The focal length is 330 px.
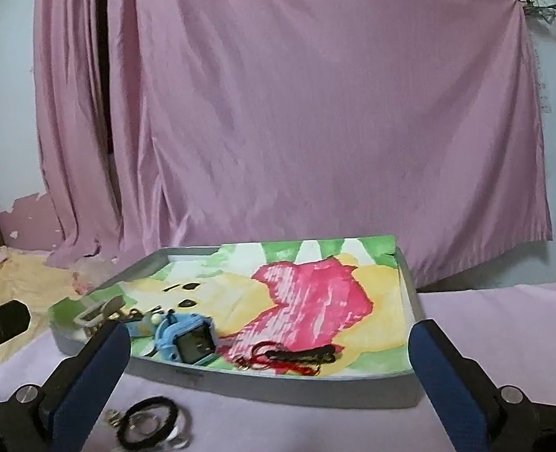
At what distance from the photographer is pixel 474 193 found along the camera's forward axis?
36.54 inches

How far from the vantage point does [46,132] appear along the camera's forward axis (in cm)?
143.7

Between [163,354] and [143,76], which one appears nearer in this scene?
[163,354]

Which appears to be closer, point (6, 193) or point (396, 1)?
point (396, 1)

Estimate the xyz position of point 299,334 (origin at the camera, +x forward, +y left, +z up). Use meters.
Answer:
(0.300, -0.020, -0.102)

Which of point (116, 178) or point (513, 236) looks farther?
point (116, 178)

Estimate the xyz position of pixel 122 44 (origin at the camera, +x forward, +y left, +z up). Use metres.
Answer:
(1.043, 0.595, 0.706)

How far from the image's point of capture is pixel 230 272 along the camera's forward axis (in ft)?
1.464

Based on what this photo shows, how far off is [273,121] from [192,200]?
1.226 ft

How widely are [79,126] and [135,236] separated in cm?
63.5

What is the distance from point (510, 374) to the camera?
196 millimetres

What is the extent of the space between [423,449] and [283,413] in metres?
0.101

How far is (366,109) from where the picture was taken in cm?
99.2

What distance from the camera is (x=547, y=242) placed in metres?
0.998

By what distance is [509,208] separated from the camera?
93.6 centimetres

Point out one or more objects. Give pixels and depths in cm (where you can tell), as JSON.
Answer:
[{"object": "blue watch", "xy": [186, 339], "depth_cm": 25.2}, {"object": "grey tray", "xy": [295, 391], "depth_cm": 20.5}, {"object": "black hair tie", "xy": [148, 423]}, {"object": "pink tabletop", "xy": [533, 350], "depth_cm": 21.2}]

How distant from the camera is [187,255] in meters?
0.492

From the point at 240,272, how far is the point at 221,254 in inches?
1.89
